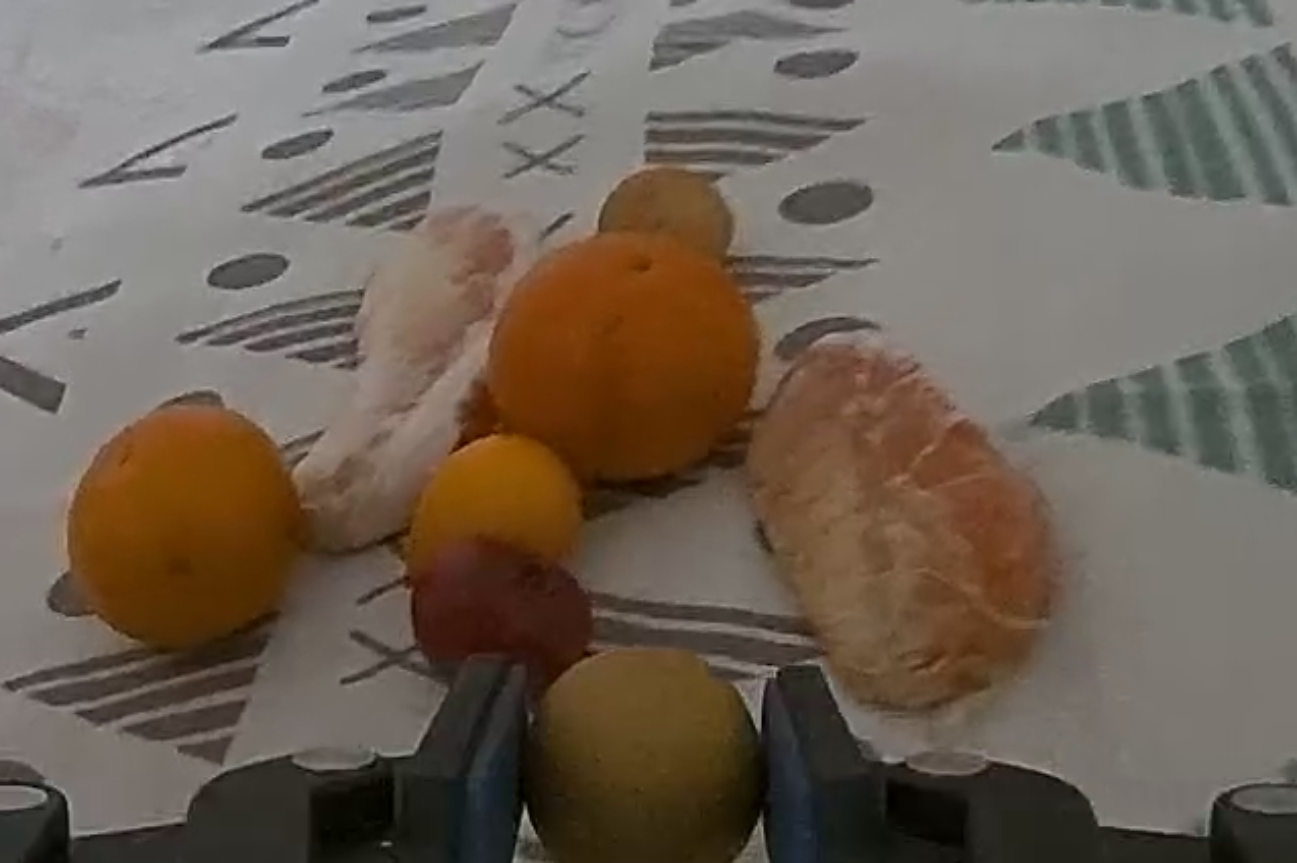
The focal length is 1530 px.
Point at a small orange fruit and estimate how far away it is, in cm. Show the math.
Location: (186, 526)
Edges: (132, 423), (235, 631)
Size in the image = √((235 − 132)² + (631 − 423)²) = 232 px
True size ≈ 3.7 cm
Distance from the camera = focal length × true size ÷ size in the image = 1530 × 3.7 ÷ 232 = 24.4 cm
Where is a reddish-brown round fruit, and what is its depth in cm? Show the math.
Location: (481, 599)
Edges: (412, 601), (592, 621)
Size in the image = √((592 − 412)² + (621 − 601)²) = 181 px
True size ≈ 2.6 cm
Distance from the camera = focal length × true size ÷ size in the image = 1530 × 2.6 ÷ 181 = 22.0 cm
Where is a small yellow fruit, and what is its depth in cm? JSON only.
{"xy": [638, 782], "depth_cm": 11.7}
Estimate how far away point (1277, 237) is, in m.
0.268
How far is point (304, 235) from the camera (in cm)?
33.9
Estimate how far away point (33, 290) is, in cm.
34.0
